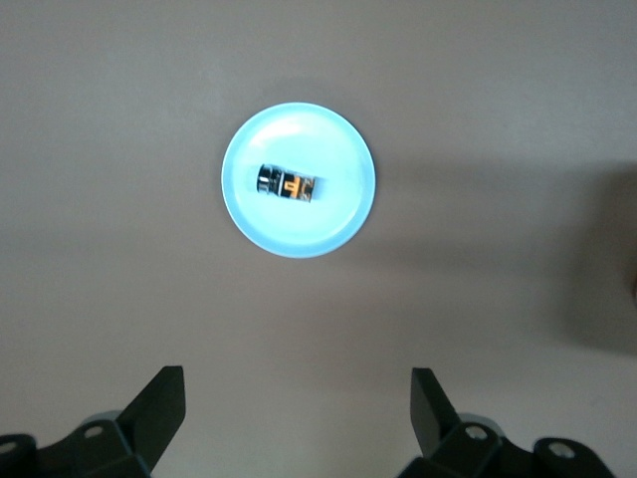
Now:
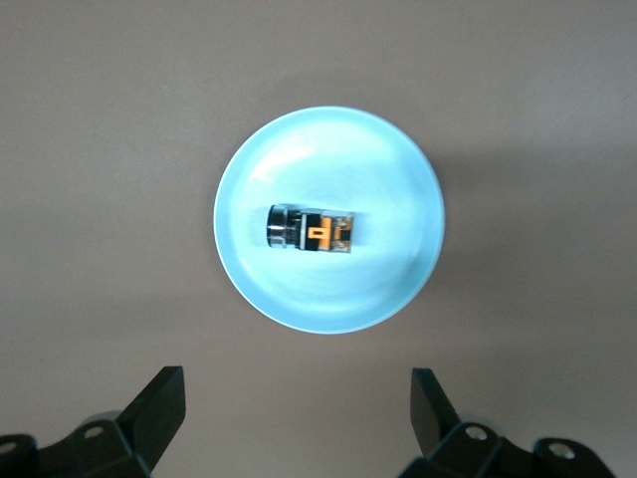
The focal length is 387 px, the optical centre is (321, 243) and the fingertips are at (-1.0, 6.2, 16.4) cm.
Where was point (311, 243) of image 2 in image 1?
[285, 193]
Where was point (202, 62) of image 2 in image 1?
[227, 58]
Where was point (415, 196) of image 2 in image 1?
[359, 172]
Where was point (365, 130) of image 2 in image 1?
[332, 123]
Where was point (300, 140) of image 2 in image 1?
[287, 123]
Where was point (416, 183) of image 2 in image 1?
[360, 163]
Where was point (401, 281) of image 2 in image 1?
[341, 227]
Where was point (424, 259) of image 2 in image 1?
[358, 216]
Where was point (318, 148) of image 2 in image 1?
[300, 131]
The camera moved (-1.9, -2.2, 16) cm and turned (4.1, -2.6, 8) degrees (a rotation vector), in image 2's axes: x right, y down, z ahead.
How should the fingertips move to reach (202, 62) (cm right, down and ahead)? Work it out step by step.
In image 1: (227, 58)
Lens distortion: small
With the camera's turn undone = (227, 58) rotated by (-4.1, 2.6, -8) degrees = (226, 106)
Parallax in y = 106 - 62 = 44 px
Pixels from centre = 106 - 243 = -137 px
Depth = (focal length · move down - pixels from centre · move ahead) / parallax = (387 · (-2.2) - (-137) · 16) / 44 = (-851.4 - (-2192)) / 44 = 1340.6 / 44 = 30.5 cm
Right of the camera ≈ -9.5 cm
Down from the camera ≈ -14.4 cm
From the fingertips = (right, down, depth) - fingertips = (-9.5, -14.4, 30.5) - (-1.0, 6.2, 16.4) = (-8.5, -20.6, 14.1) cm
Would closing now pinch that exact spot? no
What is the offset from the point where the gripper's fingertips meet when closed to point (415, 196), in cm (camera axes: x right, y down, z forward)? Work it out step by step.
In image 1: (359, 172)
Lens distortion: small
With the camera's turn undone = (359, 172) rotated by (-4.1, 2.6, -8) degrees = (368, 194)
Parallax in x = 368 - 415 = -47 px
Pixels from centre = 368 - 321 = 47 px
Depth = (focal length · move right - pixels from centre · move ahead) / parallax = (387 · (-1.9) - 47 · 16) / (-47) = (-735.3 - 752) / (-47) = -1487.3 / (-47) = 31.6 cm
Right of the camera = (x - centre x) · depth / focal length = (415 - 321) · 31.6 / 387 = 7.7 cm
Down from the camera = (y - centre y) · depth / focal length = (196 - 243) · 31.6 / 387 = -3.8 cm
From the fingertips = (right, down, depth) - fingertips = (7.7, -3.8, 31.6) - (-1.0, 6.2, 16.4) = (8.7, -10.0, 15.2) cm
Would closing now pinch that exact spot? no
